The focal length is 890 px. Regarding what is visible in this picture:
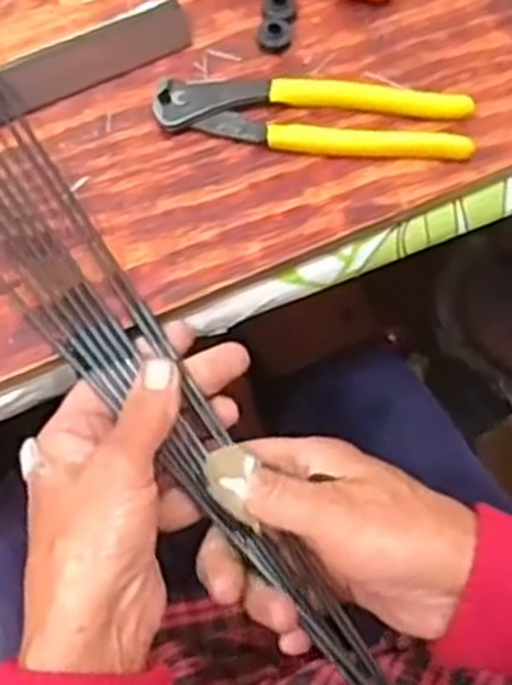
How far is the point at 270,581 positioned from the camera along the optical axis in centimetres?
39.4

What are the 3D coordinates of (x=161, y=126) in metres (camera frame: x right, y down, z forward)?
(-0.050, -0.114, 0.461)

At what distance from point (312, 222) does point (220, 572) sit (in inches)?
6.89

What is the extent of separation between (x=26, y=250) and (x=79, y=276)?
2.9 centimetres

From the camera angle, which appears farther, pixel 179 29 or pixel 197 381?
pixel 179 29

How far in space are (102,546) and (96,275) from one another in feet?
0.460

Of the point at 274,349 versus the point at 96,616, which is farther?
the point at 274,349

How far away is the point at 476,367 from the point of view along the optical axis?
120.2cm

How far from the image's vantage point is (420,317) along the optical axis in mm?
1238

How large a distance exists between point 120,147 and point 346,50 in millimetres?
138

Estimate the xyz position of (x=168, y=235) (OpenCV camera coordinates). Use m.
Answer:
(-0.044, -0.054, 0.446)

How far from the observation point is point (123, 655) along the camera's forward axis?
14.06 inches

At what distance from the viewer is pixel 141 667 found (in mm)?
362

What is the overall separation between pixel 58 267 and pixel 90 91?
11.0 centimetres

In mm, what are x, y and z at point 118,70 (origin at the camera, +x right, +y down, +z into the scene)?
(-75, -150, 480)

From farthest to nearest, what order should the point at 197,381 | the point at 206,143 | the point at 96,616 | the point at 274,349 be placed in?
the point at 274,349
the point at 206,143
the point at 197,381
the point at 96,616

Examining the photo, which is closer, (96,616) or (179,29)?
(96,616)

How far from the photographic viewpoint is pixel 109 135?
0.466 m

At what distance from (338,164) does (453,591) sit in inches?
8.68

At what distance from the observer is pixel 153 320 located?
0.422 m

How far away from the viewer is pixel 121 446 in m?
0.371

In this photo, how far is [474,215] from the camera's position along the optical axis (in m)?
0.485

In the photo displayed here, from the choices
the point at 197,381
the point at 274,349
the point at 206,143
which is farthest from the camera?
the point at 274,349
